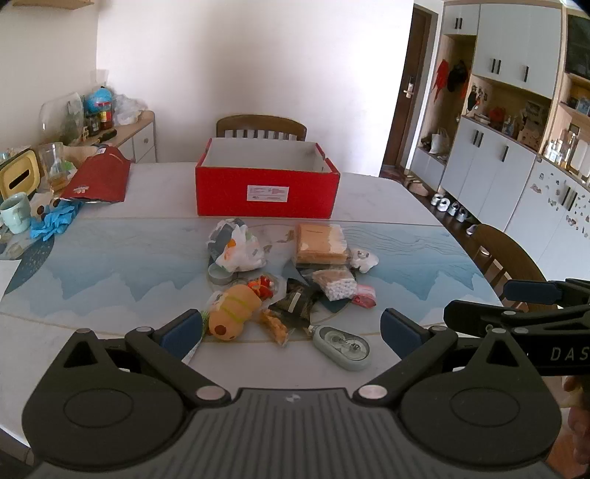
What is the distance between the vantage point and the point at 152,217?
1.719ft

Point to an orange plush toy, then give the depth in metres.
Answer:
[235,311], 0.314 metres

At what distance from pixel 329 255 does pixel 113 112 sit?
1.268m

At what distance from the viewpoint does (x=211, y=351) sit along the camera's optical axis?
0.309 meters

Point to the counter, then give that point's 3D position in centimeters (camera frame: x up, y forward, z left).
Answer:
(110, 258), at (-2.3, 41.1, 31.7)

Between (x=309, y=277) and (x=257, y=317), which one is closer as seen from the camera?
(x=257, y=317)

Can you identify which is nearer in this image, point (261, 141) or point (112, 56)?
point (261, 141)

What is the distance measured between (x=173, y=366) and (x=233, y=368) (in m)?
0.253

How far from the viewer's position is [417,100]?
2655 millimetres

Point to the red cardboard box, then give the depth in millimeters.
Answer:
(267, 191), 525 millimeters

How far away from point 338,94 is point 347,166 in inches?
16.88

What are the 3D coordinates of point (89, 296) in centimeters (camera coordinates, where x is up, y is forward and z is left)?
(-7.9, 33.7, 30.9)

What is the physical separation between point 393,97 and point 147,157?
4.310 feet

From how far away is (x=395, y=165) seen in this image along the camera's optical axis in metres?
3.262

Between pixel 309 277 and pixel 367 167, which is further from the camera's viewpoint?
pixel 367 167

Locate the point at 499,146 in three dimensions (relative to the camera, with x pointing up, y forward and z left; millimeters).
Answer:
(809, 1680, -1719)

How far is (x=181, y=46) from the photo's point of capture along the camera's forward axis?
3.260 ft

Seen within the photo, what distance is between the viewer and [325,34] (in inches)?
41.14

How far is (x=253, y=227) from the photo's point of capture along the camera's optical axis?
20.88 inches

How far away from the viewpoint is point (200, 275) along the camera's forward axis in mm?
410
